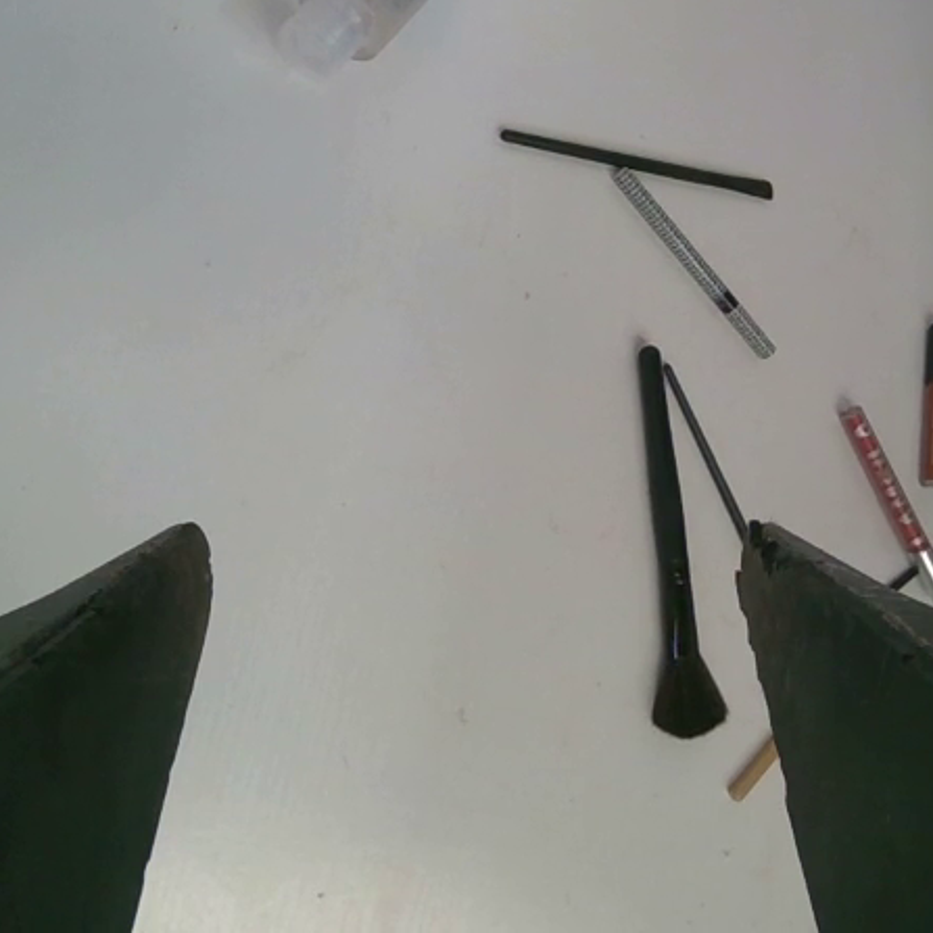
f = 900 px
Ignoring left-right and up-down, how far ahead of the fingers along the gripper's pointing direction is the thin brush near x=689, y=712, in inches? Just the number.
3.5
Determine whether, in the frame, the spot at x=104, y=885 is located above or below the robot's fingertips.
below
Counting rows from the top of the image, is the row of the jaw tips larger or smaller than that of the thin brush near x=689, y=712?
smaller
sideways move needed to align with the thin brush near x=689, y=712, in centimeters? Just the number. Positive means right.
10.2
